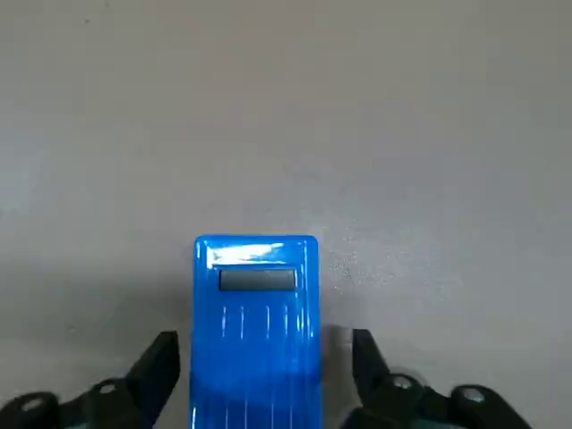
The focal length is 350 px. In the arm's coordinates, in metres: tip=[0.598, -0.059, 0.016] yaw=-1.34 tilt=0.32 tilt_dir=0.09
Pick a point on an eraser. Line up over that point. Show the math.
Eraser: at (256, 296)
Where the gripper would land: (268, 337)
Error right in the image ≈ -0.004 m
Error up in the image ≈ 0.018 m
Image right, in the arm's axes = (cos(yaw), sin(yaw)) = (cos(-1.34), sin(-1.34)) = (0.229, -0.973)
Image up, in the arm's axes = (-sin(yaw), cos(yaw)) = (0.973, 0.229)
Move = error right × image right + error up × image up = -0.004 × (0.229, -0.973) + 0.018 × (0.973, 0.229) = (0.017, 0.008) m
Goal = tip + move = (0.598, -0.059) + (0.017, 0.008) = (0.615, -0.051) m
Distance to move = √(0.017² + 0.008²) = 0.019 m
Lined up before the move (within 0.02 m)? 0.019 < 0.02, so yes
